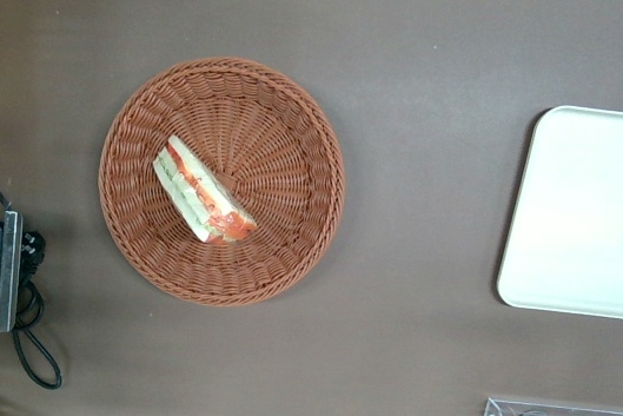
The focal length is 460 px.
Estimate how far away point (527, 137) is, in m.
0.58
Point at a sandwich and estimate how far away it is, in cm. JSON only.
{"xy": [200, 190], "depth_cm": 49.9}
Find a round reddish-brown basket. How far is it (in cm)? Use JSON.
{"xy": [282, 124], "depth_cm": 56.5}
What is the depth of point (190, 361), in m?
0.66
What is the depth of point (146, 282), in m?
0.63
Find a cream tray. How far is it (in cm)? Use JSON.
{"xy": [576, 205], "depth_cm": 60.0}
